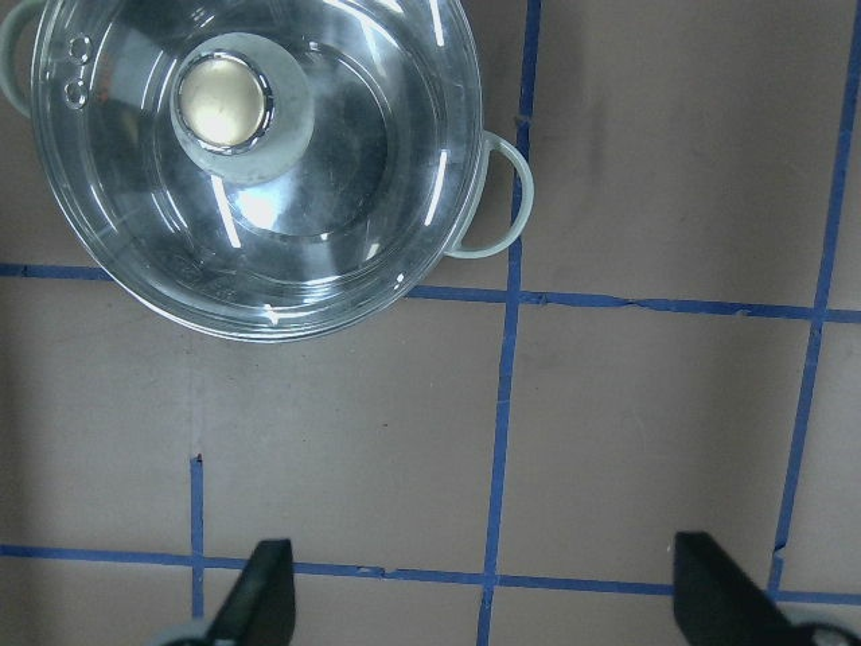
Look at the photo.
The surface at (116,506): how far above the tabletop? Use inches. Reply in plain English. It's 0.0 inches up.
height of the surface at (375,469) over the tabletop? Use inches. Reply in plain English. Its height is 0.0 inches.
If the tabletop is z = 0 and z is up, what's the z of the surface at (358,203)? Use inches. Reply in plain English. It's 2.2 inches up.
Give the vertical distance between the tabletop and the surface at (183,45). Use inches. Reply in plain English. Its height is 3.4 inches.
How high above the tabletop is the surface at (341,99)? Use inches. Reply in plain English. It's 2.1 inches up.
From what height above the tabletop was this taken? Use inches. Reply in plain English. The camera is at 18.8 inches.
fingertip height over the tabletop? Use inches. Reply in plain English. The drop is 12.9 inches.
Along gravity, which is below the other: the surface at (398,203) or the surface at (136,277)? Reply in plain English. It's the surface at (398,203).
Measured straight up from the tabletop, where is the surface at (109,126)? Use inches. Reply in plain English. Its height is 4.5 inches.
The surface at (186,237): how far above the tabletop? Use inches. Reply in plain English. It's 3.8 inches up.
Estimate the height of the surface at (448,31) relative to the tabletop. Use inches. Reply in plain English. It's 4.3 inches up.
